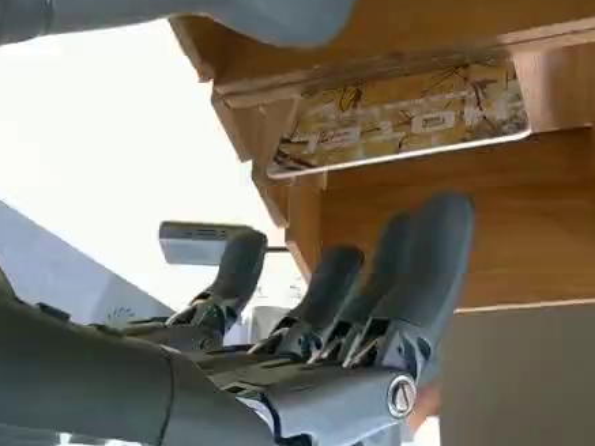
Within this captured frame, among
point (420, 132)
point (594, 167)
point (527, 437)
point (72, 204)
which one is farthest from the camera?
point (72, 204)

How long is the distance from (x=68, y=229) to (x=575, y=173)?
396 millimetres

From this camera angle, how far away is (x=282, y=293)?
1.730ft

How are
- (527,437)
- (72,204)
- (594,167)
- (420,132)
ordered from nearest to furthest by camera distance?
(420,132), (594,167), (527,437), (72,204)

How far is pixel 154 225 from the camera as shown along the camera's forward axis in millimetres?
464

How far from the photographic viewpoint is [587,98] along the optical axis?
0.602 ft

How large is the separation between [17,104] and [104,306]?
4.263 feet

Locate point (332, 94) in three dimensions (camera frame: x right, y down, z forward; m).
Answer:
(0.009, -0.032, 0.148)

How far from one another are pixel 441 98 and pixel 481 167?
83 mm

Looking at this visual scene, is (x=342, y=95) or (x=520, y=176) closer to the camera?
(x=342, y=95)

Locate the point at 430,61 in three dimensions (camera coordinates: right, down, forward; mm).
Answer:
(33, -39, 141)

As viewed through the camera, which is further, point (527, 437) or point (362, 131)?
point (527, 437)

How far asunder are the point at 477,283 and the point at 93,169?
29.2 cm

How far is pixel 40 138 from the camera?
37.1 cm

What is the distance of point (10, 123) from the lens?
0.36 meters

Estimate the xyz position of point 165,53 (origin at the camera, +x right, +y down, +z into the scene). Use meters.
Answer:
(-0.064, -0.084, 0.300)

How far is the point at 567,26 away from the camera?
131 mm

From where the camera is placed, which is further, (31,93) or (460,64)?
(31,93)

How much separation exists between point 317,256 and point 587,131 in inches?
4.11

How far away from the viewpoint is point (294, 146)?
5.20 inches

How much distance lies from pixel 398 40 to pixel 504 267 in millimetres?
83

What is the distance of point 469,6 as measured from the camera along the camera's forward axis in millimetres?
142

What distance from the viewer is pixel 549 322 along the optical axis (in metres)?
0.33
